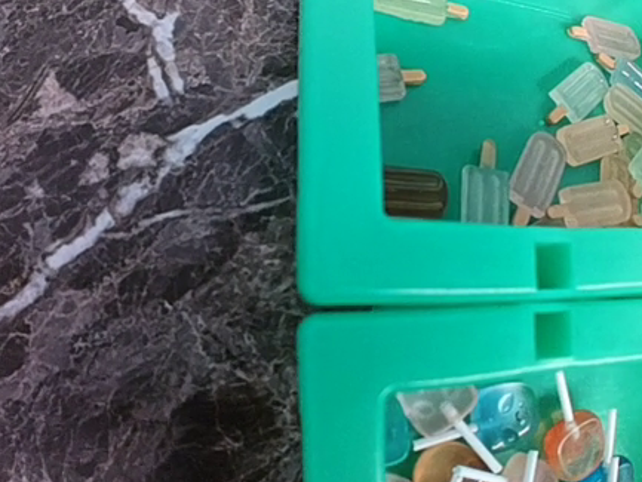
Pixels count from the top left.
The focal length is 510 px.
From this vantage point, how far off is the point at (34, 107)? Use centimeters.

around 13.9 centimeters

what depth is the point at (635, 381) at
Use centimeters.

around 14.8 centimeters

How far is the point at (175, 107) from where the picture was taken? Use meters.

around 0.145 meters

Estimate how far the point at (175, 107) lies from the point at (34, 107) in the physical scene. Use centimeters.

around 4.7 centimeters

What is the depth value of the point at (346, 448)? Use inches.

around 2.4 inches

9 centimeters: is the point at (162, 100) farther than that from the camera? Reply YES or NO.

YES

